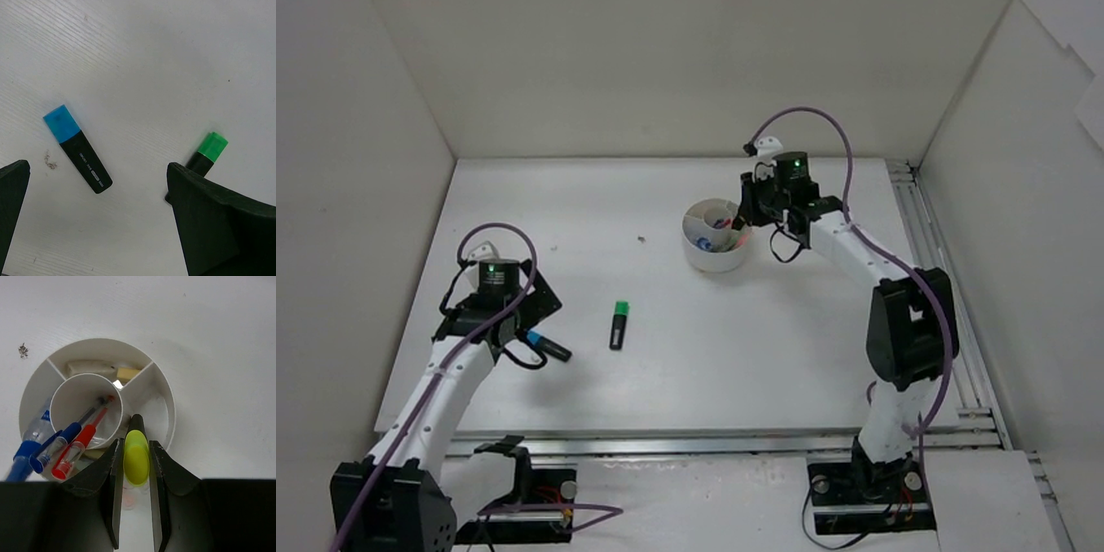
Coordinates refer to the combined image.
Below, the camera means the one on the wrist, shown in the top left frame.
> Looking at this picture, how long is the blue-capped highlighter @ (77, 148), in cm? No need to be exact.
Maybe 10 cm.
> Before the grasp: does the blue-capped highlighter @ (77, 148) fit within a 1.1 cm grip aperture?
no
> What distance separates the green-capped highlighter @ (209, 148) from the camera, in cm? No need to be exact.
I'd estimate 28 cm.
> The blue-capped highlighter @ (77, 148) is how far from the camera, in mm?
Maybe 238 mm.
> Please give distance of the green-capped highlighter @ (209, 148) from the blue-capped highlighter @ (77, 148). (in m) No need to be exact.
Just about 0.16 m.
